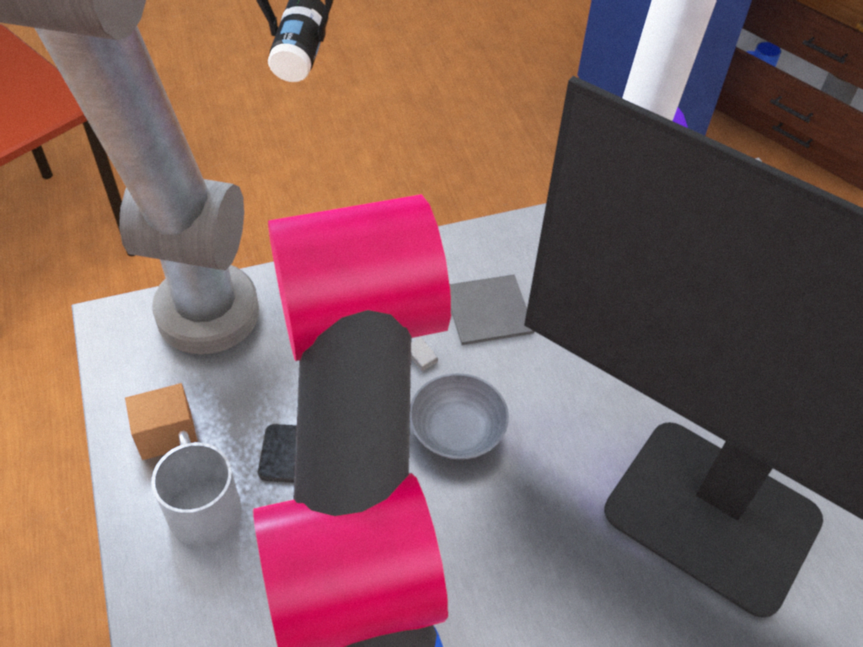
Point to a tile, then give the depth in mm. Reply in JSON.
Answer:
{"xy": [488, 309], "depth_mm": 1275}

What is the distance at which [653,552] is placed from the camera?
1070 mm

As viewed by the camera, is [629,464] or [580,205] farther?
[629,464]

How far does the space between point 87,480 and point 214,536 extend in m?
0.989

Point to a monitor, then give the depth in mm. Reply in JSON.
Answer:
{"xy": [710, 336], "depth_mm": 902}

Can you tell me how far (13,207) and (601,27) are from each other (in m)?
1.631

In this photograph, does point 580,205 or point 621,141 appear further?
point 580,205

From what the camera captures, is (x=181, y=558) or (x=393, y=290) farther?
(x=181, y=558)

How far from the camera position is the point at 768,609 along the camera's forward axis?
3.364 feet

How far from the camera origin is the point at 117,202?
84.71 inches

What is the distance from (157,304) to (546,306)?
52.7 centimetres

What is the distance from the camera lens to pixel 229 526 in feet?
3.482

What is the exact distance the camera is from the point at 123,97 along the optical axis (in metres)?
0.849

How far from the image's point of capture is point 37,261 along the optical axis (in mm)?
2276

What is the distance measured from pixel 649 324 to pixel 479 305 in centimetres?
36.9

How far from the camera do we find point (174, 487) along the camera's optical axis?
1.080 m

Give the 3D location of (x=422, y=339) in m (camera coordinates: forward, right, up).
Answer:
(1.249, -0.012, -0.021)

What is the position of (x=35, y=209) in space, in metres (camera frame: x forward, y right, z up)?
(2.382, -1.011, 0.292)

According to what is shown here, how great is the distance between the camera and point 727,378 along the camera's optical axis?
92.6 cm
